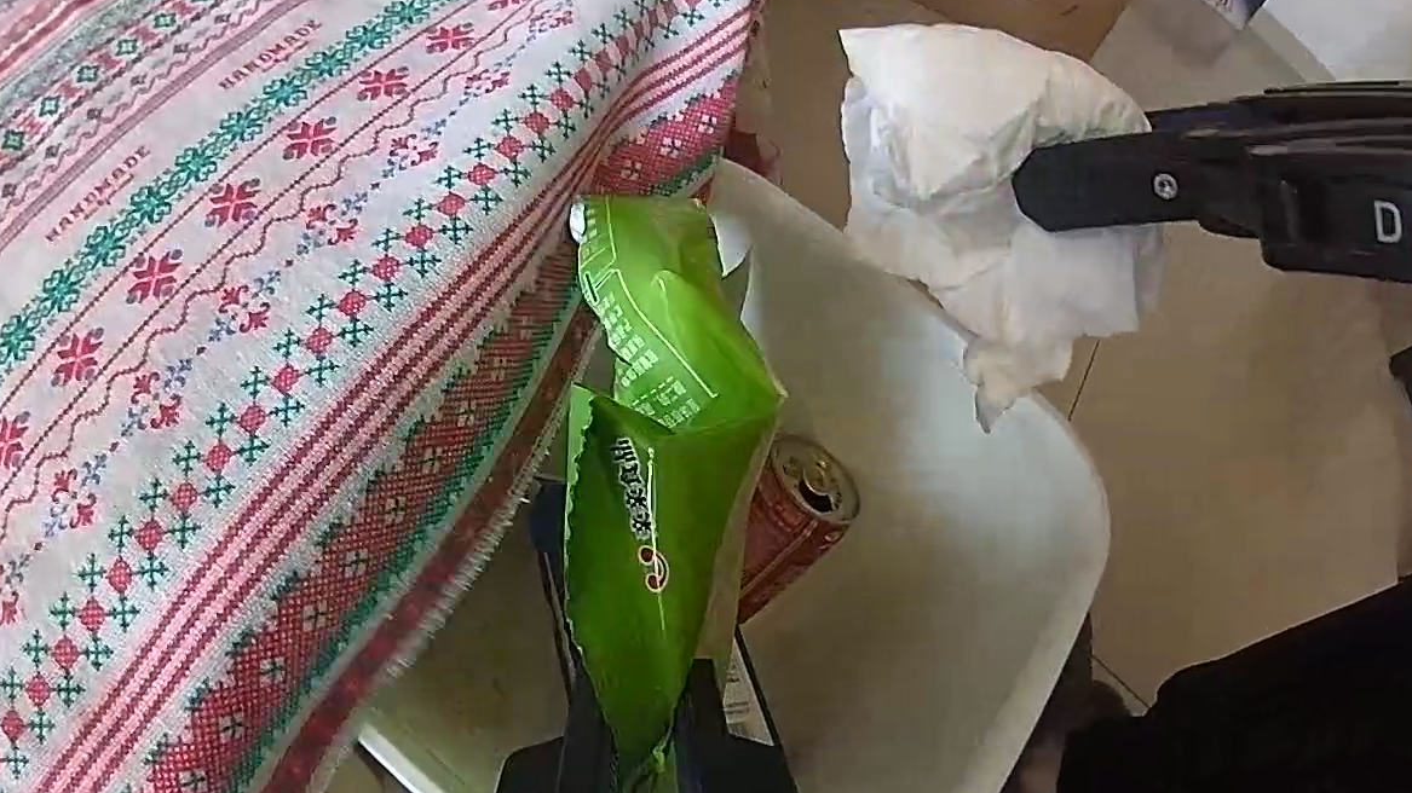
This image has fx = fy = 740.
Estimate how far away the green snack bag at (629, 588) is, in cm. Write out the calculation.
True size: about 2.8 cm
Edge pixels: (566, 586), (737, 593)
Apparent size = sqrt((737 - 566)^2 + (593 - 586)^2) = 171 px
Distance from the camera = focal length * true size / apparent size = 740 * 2.8 / 171 = 12.1 cm
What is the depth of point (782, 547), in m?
0.325
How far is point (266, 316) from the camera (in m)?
0.157
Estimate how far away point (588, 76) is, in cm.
18.7
